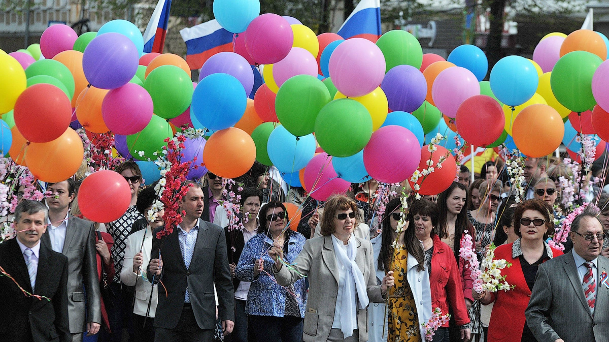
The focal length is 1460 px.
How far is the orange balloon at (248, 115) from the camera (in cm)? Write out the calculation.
Endpoints: (252, 99), (238, 128)
Actual size: about 33.8 cm
Size in the image = sqrt((252 - 238)^2 + (128 - 99)^2) = 32 px
Depth = focal length * actual size / size in the image = 1460 * 33.8 / 32 = 1542.1 cm
